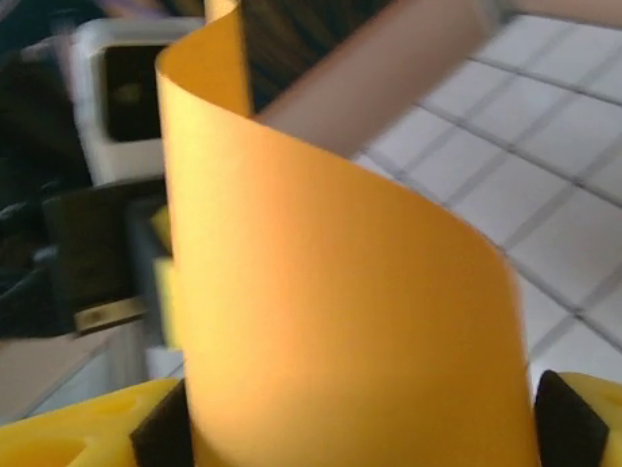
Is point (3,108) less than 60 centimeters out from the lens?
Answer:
Yes.
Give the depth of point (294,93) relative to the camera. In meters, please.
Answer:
Around 0.739 meters.
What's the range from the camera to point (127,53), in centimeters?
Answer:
Around 19.8 centimeters.
